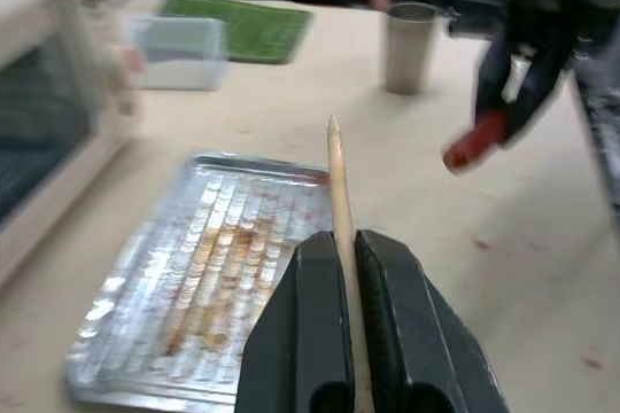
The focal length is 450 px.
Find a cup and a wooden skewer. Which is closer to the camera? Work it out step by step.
Cup: at (411, 20), depth ≈ 46.8 cm
Wooden skewer: at (338, 174), depth ≈ 13.0 cm
Depths: 13.0 < 46.8
Answer: wooden skewer
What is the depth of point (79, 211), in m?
0.365
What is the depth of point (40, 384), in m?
0.257
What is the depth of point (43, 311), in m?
0.294
